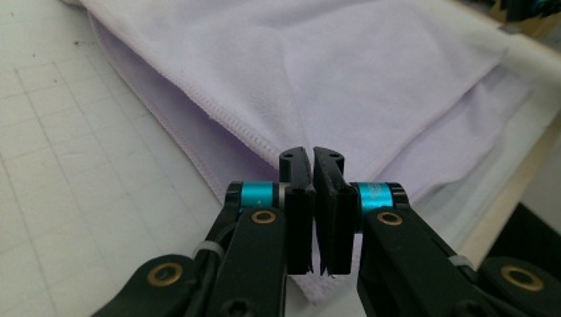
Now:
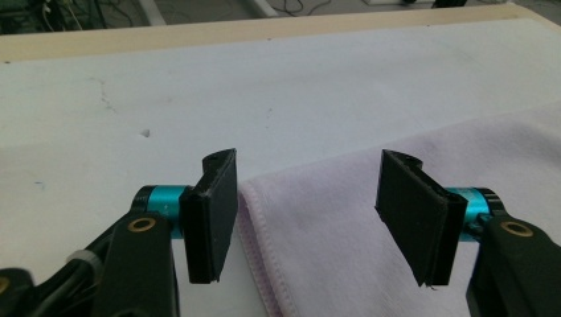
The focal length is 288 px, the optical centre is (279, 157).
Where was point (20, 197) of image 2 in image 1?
out of view
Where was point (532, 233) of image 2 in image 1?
on the gripper
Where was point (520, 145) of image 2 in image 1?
out of view
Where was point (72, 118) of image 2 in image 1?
out of view
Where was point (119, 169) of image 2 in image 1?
out of view
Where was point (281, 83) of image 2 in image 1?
out of view
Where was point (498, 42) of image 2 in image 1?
out of view
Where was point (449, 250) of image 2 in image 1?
on the gripper
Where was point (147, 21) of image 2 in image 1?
out of view
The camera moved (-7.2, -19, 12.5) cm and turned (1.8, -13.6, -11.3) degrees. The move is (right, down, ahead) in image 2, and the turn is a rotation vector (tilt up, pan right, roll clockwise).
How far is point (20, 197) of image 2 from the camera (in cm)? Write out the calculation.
In image 1: out of view, so can't triangulate
Depth ≈ 14.2 cm
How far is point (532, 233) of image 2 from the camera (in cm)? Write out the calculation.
In image 1: it moves with the camera, so can't triangulate
Depth ≈ 6.5 cm
